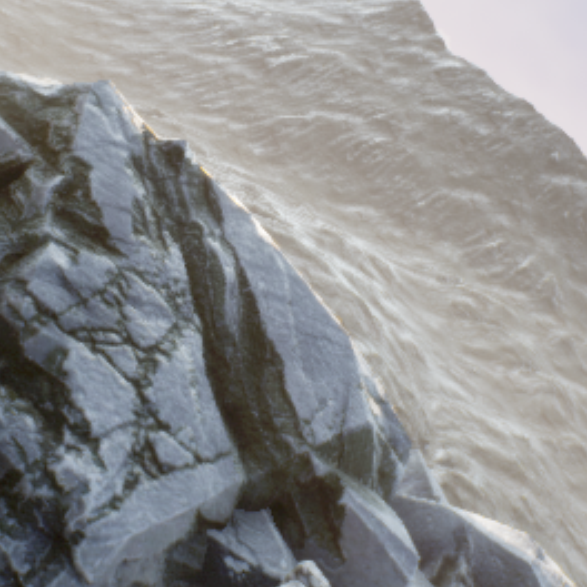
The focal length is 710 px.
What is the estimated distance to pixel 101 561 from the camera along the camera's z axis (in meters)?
13.0

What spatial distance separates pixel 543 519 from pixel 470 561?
24608mm

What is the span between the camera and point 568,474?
56412mm

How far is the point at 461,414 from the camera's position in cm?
4948

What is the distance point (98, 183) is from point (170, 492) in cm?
716

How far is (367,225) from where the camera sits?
79593 mm

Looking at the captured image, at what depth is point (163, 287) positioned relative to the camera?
16.8 metres

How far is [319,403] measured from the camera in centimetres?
1872

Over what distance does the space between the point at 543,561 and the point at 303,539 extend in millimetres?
10272

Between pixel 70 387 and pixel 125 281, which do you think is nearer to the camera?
pixel 70 387

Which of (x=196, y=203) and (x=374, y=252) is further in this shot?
(x=374, y=252)

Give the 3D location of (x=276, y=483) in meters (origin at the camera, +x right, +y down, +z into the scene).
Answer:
(-0.43, 4.08, 17.54)

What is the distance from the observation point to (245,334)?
1845cm

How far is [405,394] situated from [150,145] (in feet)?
90.6

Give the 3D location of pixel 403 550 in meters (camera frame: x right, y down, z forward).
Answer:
(2.45, 5.57, 18.13)

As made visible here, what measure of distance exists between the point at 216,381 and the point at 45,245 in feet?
17.3

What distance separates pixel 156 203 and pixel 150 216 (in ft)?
3.52

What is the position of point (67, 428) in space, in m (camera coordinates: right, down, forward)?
(-4.17, 2.32, 13.70)

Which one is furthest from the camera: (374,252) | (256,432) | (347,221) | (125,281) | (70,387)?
(347,221)

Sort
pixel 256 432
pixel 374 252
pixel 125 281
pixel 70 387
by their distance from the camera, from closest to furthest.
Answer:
1. pixel 70 387
2. pixel 125 281
3. pixel 256 432
4. pixel 374 252

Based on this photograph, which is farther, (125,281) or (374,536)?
(374,536)

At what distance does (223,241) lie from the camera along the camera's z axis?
742 inches

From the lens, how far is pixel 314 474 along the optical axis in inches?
698
